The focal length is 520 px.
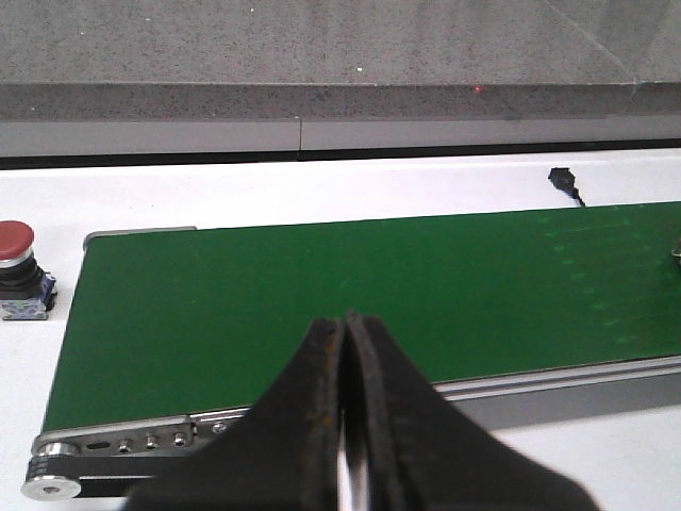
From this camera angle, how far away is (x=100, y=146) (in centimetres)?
54.5

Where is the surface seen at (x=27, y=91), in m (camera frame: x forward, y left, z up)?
(0.486, 0.290, 0.130)

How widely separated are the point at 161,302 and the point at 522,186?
0.414 meters

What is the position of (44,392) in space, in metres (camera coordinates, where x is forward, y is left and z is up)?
(0.367, 0.208, -0.112)

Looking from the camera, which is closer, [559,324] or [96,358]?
[96,358]

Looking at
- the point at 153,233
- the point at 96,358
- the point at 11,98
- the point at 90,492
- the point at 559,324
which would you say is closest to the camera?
the point at 90,492

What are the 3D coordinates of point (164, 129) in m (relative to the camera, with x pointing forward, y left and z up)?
(0.542, 0.183, 0.106)

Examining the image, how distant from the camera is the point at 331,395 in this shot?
0.079m

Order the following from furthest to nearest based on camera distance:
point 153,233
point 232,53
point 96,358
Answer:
point 232,53, point 153,233, point 96,358

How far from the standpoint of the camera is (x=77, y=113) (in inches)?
20.08

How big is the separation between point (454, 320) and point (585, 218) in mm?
171

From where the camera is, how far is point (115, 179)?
1.776ft

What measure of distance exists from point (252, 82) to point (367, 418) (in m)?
0.481

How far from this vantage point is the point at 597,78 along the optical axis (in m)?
0.583

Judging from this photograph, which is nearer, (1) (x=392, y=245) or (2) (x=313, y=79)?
(1) (x=392, y=245)

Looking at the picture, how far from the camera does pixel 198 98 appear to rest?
1.696 ft

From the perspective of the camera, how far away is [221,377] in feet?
1.014

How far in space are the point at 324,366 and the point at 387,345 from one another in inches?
0.57

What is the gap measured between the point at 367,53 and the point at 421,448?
56.7cm

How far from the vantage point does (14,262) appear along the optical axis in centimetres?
37.0

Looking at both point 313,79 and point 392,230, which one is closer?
point 392,230

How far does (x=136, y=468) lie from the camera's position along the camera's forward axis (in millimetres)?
276

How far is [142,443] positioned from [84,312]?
0.098 metres
